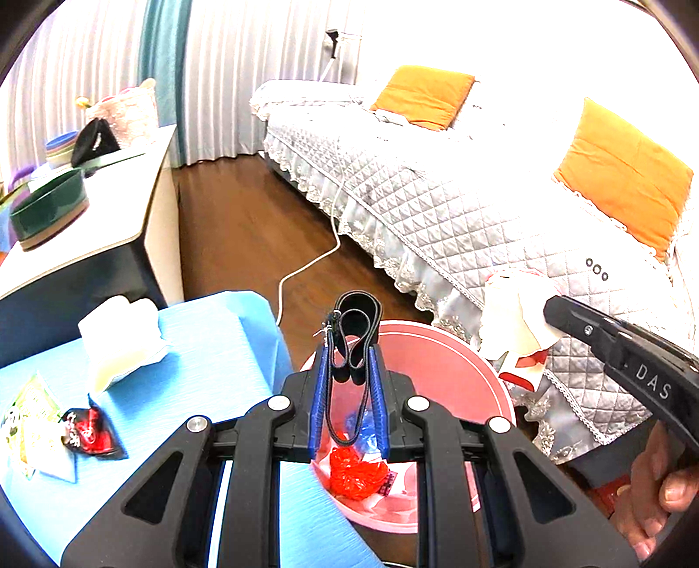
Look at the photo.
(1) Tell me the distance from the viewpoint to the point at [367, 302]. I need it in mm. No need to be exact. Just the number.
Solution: 135
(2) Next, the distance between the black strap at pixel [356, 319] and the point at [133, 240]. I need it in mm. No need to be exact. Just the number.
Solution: 228
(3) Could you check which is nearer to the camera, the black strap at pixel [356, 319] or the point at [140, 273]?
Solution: black strap at pixel [356, 319]
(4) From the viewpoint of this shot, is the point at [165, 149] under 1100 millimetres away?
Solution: yep
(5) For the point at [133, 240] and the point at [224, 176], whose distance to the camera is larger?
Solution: point at [224, 176]
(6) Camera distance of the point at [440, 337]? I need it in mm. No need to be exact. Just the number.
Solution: 326
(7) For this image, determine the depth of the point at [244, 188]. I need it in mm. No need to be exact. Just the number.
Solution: 1305
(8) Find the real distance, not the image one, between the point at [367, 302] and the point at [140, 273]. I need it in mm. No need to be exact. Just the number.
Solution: 237
